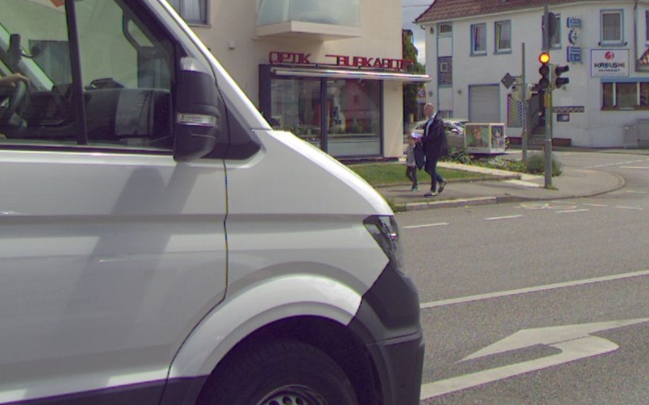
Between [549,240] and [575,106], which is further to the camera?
[575,106]

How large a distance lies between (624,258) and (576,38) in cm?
3519

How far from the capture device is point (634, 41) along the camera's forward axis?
41436mm

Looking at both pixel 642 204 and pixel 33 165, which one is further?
pixel 642 204

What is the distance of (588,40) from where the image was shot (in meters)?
41.7

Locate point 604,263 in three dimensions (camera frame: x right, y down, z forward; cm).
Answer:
(291, 57, 884)

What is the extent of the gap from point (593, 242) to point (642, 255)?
107cm

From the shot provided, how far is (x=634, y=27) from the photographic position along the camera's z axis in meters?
41.4

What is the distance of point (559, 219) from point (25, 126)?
448 inches

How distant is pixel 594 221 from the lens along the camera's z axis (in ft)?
40.9

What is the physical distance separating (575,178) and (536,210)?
23.3ft

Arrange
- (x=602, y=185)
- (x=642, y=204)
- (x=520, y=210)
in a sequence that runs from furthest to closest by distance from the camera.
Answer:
(x=602, y=185) > (x=642, y=204) > (x=520, y=210)

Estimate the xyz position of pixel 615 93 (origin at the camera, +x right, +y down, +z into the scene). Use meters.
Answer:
(14.77, -5.51, 41.91)

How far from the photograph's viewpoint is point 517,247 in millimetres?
9942

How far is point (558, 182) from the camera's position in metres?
19.7

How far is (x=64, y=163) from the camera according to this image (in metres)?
2.29

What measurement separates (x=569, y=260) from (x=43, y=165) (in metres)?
7.58

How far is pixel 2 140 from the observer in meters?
2.25

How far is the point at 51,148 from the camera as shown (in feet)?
7.58

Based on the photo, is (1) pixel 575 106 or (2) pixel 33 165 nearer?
(2) pixel 33 165

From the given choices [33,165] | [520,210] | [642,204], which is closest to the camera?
[33,165]

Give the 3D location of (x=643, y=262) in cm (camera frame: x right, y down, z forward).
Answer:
(334, 56, 889)

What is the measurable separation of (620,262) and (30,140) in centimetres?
779
